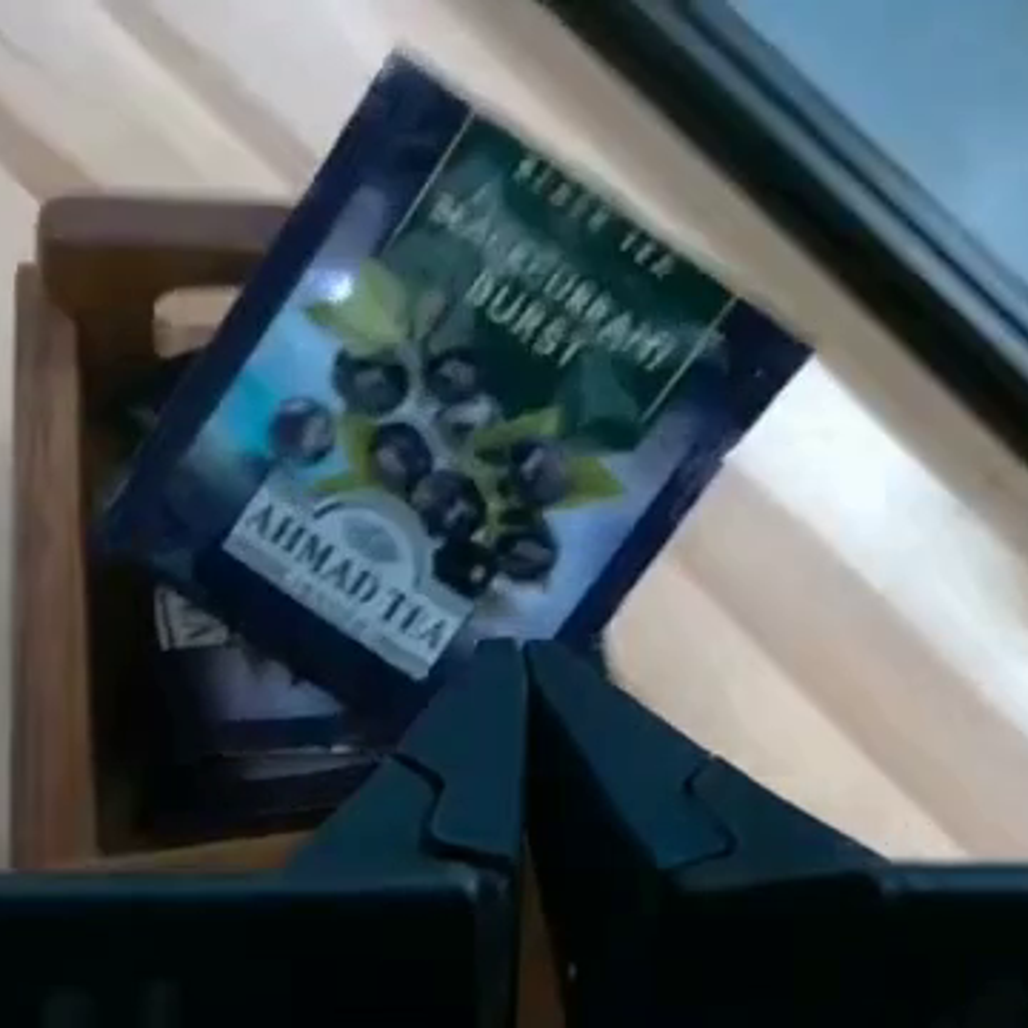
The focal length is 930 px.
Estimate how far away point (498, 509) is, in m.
0.120
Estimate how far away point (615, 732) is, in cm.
8.0
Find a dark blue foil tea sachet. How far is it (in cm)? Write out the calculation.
Position in the image: (481, 381)
Opposite edges: (291, 667), (603, 199)
Size in the image = √((603 − 291)² + (667 − 199)²) = 562 px
Real size ≈ 7.2 cm
Distance from the camera = focal length × real size ÷ size in the image = 930 × 7.2 ÷ 562 = 11.9 cm
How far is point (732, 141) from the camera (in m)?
0.242
